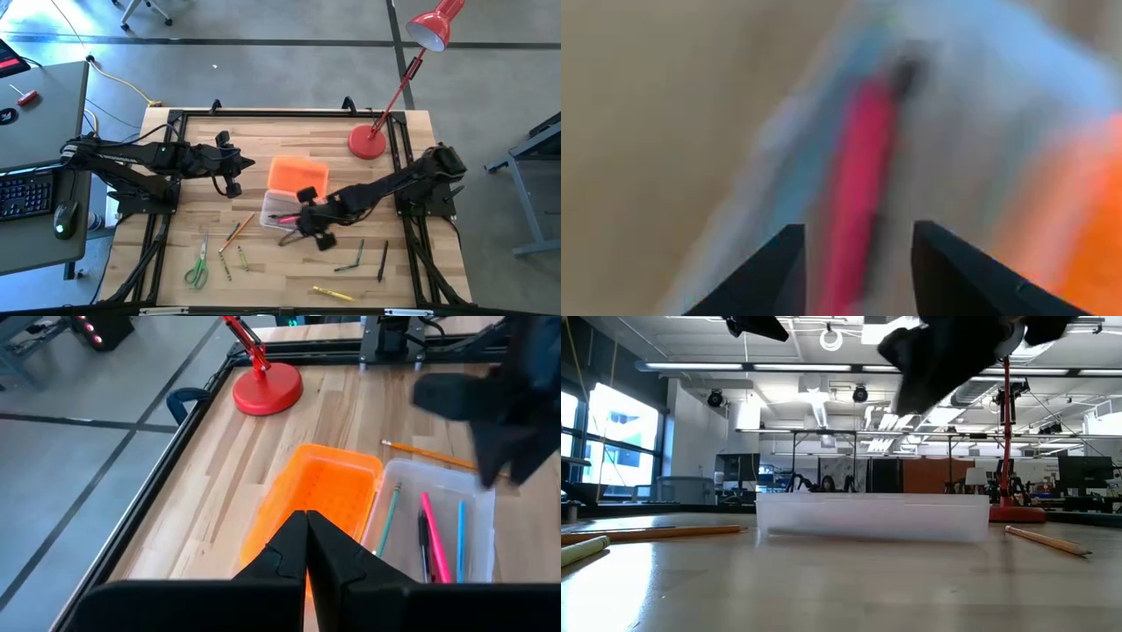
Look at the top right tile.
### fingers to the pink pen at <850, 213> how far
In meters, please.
0.115 meters.

